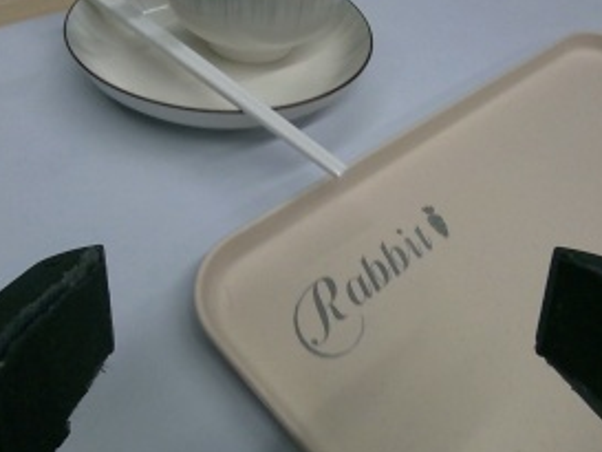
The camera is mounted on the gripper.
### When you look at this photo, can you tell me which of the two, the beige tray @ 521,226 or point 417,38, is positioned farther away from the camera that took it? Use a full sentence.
Checking the beige tray @ 521,226 against point 417,38, the farther from the camera turns out to be point 417,38.

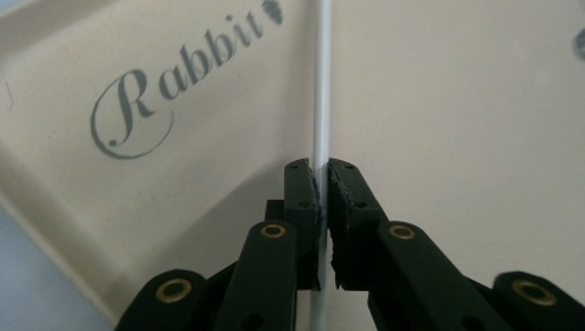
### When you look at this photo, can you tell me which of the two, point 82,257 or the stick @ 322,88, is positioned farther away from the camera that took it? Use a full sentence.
Checking point 82,257 against the stick @ 322,88, the farther from the camera turns out to be the stick @ 322,88.

